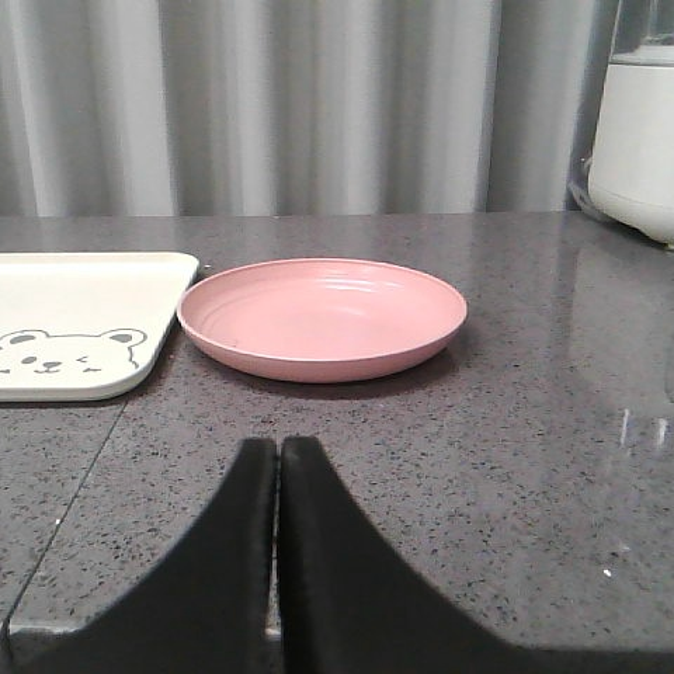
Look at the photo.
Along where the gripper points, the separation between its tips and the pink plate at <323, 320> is 14.3 inches.
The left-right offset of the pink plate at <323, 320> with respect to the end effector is 1.4 inches to the right.
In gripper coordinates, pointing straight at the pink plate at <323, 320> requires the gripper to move down.
